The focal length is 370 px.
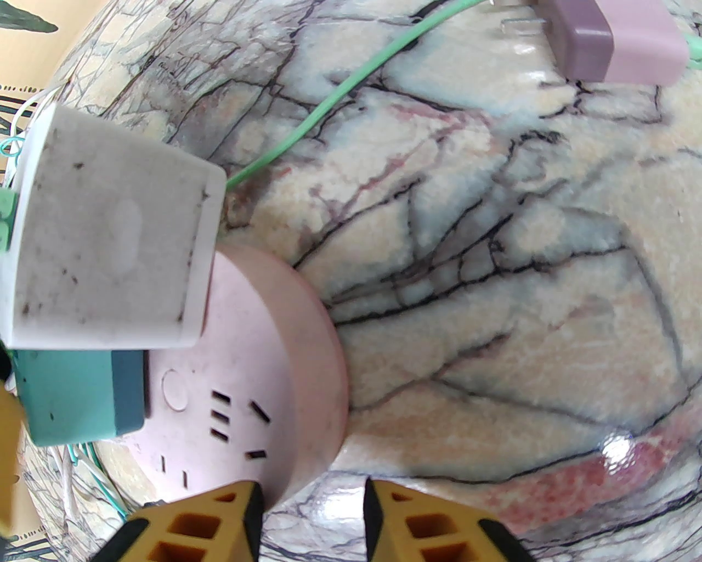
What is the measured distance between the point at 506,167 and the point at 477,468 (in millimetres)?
86

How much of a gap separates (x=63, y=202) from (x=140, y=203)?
0.065 feet

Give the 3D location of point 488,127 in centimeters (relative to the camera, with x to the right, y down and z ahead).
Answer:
(5.0, -4.5, 9.0)

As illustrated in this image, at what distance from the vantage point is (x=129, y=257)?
3.05 inches

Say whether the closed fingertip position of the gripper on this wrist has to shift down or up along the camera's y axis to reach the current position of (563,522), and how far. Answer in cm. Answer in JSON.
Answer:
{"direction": "down", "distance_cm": 2.4}

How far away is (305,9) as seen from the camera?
123 mm

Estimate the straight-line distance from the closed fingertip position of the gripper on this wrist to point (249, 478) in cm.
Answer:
2.4

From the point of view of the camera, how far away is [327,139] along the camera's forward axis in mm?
116

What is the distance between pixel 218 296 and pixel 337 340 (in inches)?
1.49

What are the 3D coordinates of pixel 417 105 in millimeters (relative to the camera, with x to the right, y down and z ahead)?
(31, -55, 101)

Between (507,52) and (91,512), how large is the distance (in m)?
0.41

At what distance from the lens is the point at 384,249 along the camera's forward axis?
107mm

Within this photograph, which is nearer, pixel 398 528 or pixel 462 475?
pixel 398 528

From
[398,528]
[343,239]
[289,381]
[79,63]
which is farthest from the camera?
[79,63]

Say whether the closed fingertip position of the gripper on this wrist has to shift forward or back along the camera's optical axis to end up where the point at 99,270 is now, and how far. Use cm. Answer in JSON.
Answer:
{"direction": "back", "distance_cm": 1.9}

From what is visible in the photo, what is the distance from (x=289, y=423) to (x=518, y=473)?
6.8cm

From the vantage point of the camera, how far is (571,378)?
0.08 metres

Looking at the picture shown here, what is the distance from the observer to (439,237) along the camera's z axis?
98 mm

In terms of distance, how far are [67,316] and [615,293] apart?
133mm

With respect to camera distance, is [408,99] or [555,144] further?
[408,99]

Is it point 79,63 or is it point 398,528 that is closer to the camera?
point 398,528

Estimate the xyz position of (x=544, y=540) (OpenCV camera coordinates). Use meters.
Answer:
(0.072, 0.081, 0.075)

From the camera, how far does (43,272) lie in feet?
0.20

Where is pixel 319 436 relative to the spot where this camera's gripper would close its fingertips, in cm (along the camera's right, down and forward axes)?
(-0.1, -0.8, 0.5)

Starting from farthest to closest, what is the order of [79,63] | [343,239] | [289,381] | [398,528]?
[79,63], [343,239], [289,381], [398,528]

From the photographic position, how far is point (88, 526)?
0.25 meters

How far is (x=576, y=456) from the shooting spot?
74mm
